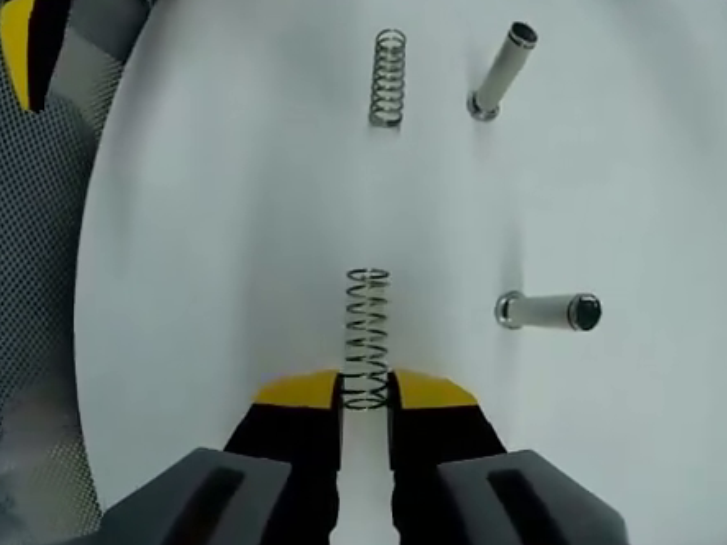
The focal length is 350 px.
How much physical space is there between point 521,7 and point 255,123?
189mm

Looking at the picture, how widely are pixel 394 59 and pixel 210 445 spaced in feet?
0.688

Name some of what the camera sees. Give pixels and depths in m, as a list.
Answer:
- pins (502, 73): 0.118 m

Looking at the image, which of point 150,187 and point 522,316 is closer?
point 522,316

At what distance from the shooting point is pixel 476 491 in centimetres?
5.2

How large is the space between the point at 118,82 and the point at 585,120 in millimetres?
296

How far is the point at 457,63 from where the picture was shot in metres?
0.156

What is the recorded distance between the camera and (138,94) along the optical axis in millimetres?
153

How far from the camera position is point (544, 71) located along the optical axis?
158 millimetres

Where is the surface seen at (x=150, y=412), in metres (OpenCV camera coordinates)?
(-0.103, 0.074, 0.139)

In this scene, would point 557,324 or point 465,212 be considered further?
point 465,212

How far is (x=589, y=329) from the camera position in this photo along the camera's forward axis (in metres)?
0.088

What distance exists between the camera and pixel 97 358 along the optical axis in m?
0.141

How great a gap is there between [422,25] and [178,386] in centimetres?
22.9

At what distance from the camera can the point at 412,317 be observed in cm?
14.5

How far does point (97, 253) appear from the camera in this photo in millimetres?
145

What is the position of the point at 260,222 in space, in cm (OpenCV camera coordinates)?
(-4.6, -2.1, 14.8)

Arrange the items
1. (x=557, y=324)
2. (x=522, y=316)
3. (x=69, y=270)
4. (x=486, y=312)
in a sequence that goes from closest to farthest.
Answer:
1. (x=557, y=324)
2. (x=522, y=316)
3. (x=486, y=312)
4. (x=69, y=270)
